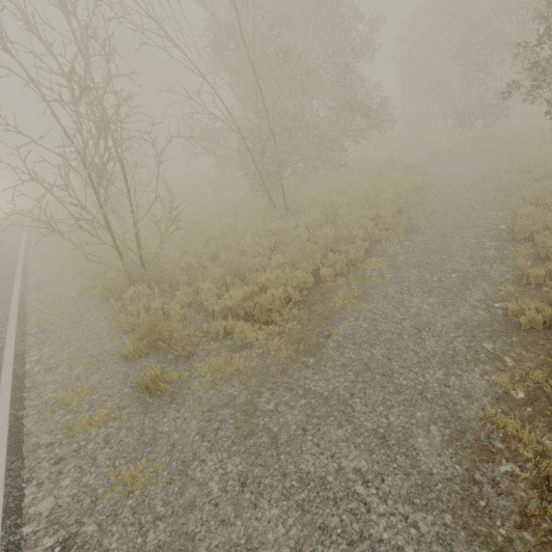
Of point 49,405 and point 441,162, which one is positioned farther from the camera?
point 441,162

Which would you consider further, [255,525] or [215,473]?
[215,473]

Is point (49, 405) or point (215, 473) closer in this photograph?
point (215, 473)

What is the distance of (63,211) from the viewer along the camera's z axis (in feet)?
75.9

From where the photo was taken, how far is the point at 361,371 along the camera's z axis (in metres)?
5.47

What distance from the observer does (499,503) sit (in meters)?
3.42

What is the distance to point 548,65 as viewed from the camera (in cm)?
937

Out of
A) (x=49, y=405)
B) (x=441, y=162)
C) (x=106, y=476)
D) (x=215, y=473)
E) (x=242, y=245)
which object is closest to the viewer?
(x=215, y=473)

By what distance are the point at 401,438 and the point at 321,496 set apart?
1.32 meters

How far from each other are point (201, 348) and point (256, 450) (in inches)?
106

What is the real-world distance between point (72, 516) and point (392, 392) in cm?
434

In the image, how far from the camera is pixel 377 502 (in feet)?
11.6

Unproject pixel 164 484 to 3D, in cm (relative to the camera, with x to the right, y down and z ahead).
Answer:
(-134, 253, 422)

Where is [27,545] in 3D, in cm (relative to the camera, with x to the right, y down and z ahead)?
(-267, 291, 386)

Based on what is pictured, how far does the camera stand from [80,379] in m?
6.44

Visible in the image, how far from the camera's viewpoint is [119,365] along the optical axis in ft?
21.6

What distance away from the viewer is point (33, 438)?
5.28 meters

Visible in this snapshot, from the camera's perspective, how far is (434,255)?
8675 millimetres

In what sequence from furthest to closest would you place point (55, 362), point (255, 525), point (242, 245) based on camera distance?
point (242, 245), point (55, 362), point (255, 525)

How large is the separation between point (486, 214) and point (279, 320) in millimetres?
8300

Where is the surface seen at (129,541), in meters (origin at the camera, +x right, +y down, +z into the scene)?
(-1.54, 2.81, 3.72)

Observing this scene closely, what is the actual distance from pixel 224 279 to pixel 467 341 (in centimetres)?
585
